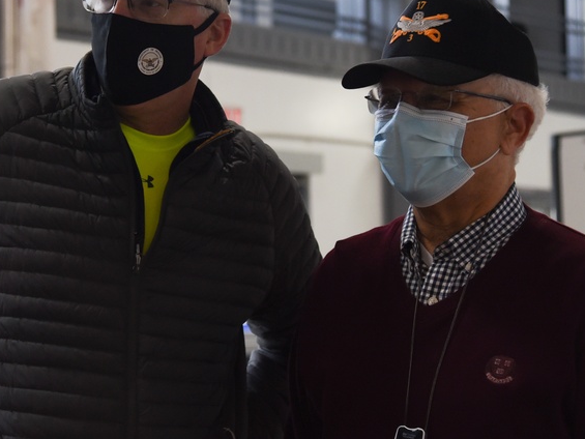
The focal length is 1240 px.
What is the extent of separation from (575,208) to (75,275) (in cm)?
394

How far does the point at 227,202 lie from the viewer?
1.93m

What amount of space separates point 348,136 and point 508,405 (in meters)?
7.02

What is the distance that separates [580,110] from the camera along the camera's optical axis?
34.6 feet

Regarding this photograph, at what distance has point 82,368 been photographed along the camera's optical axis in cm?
178

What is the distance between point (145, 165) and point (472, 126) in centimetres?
50

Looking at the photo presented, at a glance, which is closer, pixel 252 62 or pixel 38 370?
pixel 38 370

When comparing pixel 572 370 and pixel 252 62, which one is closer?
pixel 572 370

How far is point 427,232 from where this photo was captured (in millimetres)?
1830

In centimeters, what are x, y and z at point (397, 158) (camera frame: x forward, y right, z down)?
(181, 15, -9)

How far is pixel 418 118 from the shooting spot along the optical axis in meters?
1.80

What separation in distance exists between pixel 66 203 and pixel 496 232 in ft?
2.05

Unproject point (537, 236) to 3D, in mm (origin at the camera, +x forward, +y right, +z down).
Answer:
(1731, 341, 23)

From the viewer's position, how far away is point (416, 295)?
177 centimetres

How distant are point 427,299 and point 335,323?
0.52 feet

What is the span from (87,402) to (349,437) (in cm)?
38

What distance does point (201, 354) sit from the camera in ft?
6.19

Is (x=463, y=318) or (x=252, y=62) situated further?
(x=252, y=62)

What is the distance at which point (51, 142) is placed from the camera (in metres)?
1.84

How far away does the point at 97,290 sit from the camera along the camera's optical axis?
1795 mm

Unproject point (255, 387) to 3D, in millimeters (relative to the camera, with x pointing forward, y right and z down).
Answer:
(2160, -65, 292)
